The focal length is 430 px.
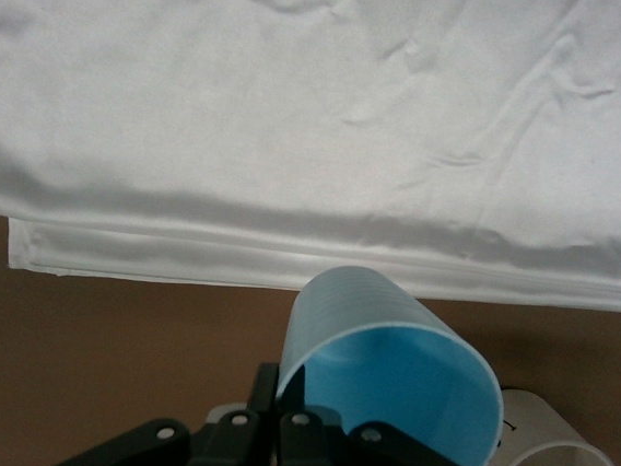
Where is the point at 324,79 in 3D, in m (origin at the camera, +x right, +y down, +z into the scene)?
(0.011, -0.125, 0.347)

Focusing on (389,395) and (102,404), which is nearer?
(389,395)

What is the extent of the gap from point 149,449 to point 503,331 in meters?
0.356

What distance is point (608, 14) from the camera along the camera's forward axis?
0.338 metres

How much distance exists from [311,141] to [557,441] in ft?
0.987

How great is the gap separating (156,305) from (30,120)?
0.617 feet

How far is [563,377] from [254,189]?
1.090 feet

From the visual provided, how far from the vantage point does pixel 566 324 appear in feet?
1.252

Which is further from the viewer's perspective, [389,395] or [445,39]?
[445,39]

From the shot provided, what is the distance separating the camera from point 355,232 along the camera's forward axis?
36.2 centimetres

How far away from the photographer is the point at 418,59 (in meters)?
0.344

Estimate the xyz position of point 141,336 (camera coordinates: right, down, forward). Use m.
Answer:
(-0.155, 0.095, 0.385)

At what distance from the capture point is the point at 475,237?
363mm

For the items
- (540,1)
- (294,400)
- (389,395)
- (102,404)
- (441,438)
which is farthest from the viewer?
(102,404)

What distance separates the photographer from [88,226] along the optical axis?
35.9cm

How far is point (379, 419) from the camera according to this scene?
18.1 cm

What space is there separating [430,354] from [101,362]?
327 millimetres

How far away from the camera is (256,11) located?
339mm

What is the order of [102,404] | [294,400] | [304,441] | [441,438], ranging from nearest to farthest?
[304,441] → [294,400] → [441,438] → [102,404]

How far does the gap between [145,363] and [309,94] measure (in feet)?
0.928

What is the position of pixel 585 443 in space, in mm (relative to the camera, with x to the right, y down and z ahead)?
(206, 158, 313)

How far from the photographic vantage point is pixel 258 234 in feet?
1.185

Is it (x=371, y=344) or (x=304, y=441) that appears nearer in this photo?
(x=304, y=441)
